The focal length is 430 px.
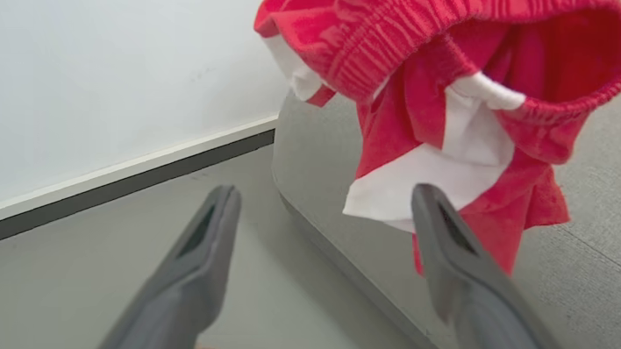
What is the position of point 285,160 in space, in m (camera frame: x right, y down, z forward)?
(-0.037, -0.022, 0.642)

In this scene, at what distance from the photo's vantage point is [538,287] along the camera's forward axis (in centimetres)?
39.9

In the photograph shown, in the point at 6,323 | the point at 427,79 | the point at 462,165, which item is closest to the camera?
the point at 427,79

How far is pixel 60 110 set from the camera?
24.77 inches

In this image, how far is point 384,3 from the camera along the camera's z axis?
14.2 centimetres

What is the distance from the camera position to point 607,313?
1.215ft

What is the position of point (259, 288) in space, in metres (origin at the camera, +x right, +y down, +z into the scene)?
(-0.080, 0.179, 0.679)

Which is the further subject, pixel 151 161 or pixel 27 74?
pixel 151 161

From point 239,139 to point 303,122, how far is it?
0.331 metres

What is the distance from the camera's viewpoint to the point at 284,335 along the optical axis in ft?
2.039

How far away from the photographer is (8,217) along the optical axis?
657 millimetres

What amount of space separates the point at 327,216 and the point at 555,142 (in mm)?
447

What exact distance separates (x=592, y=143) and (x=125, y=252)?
0.668 metres

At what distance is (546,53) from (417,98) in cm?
5.6

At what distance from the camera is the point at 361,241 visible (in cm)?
56.4

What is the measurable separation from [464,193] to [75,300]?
61.6cm

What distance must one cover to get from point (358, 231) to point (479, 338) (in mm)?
495

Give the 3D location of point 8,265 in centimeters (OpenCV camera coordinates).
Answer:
(-45.9, 13.8, 64.5)

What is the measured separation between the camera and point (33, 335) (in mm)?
570

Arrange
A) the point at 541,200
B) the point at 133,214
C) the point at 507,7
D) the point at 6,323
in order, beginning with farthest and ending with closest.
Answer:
the point at 133,214
the point at 6,323
the point at 541,200
the point at 507,7

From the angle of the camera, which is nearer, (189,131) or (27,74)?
(27,74)

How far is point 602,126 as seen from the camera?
1.546 feet

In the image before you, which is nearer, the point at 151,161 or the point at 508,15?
the point at 508,15
